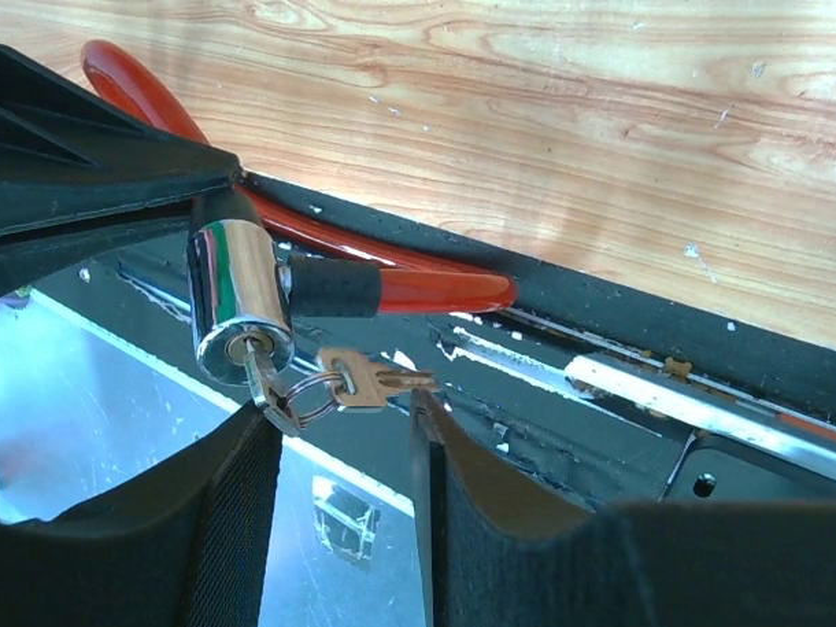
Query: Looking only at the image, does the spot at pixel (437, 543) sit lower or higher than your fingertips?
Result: lower
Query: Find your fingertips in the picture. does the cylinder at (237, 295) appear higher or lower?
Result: higher
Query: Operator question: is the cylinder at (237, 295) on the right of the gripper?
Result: no
